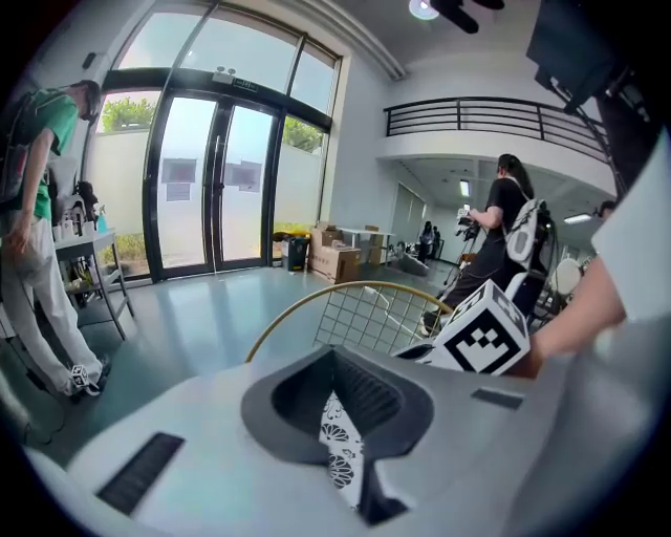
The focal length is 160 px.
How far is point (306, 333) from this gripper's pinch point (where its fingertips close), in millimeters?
1234

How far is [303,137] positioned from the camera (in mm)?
2120

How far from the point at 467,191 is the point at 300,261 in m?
4.54

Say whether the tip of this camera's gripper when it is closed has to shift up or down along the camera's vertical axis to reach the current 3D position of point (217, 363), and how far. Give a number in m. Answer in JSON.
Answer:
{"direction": "down", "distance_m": 0.537}

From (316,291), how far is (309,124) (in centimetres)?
267.0

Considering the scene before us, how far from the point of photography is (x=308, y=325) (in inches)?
52.12

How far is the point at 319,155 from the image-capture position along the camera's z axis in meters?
2.42

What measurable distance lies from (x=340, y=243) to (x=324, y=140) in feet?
6.30

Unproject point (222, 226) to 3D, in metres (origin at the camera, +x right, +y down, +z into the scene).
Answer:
(-1.479, -0.568, 1.816)

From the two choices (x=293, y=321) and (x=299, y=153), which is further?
(x=299, y=153)

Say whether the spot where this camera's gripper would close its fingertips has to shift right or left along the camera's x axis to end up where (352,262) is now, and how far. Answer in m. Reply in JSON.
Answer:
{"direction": "right", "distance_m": 0.261}

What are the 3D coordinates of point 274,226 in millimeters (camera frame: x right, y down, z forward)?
(-921, -656, 2300)

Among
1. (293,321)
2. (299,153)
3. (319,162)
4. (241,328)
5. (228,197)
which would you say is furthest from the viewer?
(319,162)

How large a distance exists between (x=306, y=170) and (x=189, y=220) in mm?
1899

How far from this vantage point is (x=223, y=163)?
1.54m

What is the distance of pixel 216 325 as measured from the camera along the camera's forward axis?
1.06 meters

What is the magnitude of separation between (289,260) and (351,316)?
131.6cm

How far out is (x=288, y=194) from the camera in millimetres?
2314

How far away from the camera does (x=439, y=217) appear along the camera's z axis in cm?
634.4

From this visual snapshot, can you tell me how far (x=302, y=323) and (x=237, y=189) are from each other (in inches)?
74.69

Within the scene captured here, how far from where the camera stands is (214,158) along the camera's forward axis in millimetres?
1439

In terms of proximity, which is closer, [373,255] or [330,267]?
[330,267]

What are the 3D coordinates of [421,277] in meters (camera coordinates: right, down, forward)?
(2.292, 0.228, 3.837)

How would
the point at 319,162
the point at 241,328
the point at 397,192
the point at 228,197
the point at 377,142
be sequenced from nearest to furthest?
the point at 241,328, the point at 228,197, the point at 319,162, the point at 377,142, the point at 397,192

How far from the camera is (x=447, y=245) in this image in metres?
6.33

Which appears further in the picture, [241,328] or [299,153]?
[299,153]

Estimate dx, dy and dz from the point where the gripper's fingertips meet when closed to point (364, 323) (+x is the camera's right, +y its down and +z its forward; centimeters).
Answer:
(27.6, 46.7, 133.1)
